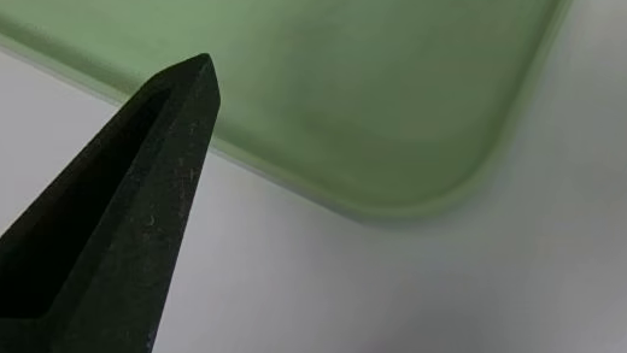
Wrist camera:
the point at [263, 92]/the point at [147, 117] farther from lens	the point at [263, 92]
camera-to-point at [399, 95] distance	22.7 cm
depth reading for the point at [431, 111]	22.4 cm
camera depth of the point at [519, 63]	21.8 cm
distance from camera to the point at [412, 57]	22.7 cm
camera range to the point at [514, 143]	21.8 cm
